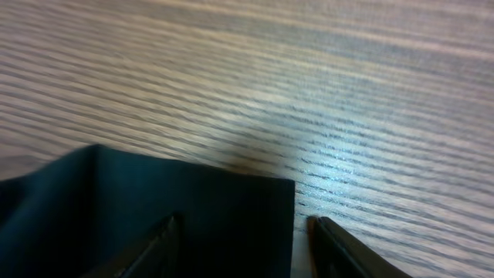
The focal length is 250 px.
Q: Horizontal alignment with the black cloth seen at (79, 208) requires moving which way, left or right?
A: Left.
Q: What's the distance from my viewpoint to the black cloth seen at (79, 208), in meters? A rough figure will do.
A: 0.11 metres.
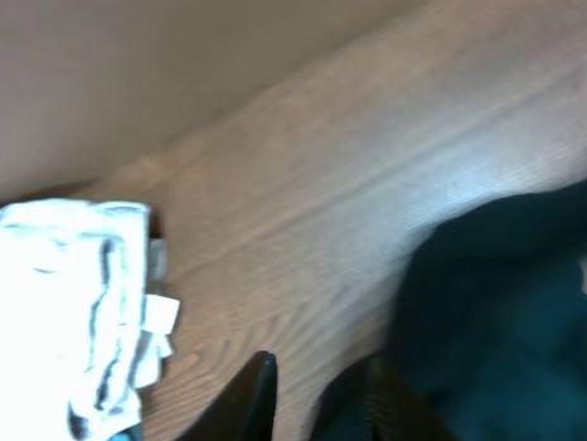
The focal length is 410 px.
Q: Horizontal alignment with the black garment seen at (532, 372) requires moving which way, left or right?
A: Right.
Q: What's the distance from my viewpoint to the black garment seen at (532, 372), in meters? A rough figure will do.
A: 0.33 metres.
